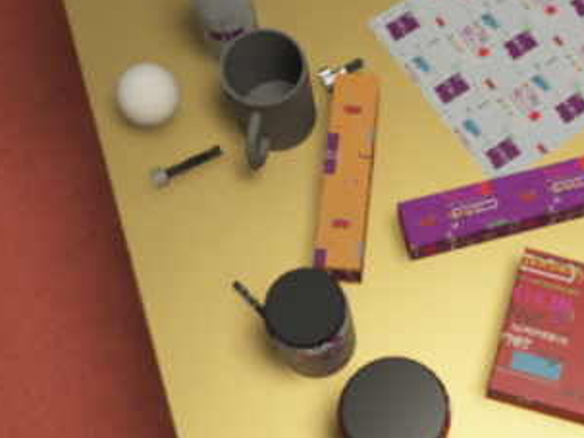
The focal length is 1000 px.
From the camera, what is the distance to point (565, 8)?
95.9 cm

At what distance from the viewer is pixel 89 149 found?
1.685 meters

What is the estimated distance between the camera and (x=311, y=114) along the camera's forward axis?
36.14 inches

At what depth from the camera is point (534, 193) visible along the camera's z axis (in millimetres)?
856

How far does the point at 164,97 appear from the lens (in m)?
0.919

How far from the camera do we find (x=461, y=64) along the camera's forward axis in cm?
95.0

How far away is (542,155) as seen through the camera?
0.909m

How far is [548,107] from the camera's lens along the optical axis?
925 millimetres

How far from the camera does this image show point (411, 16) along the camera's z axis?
973 mm
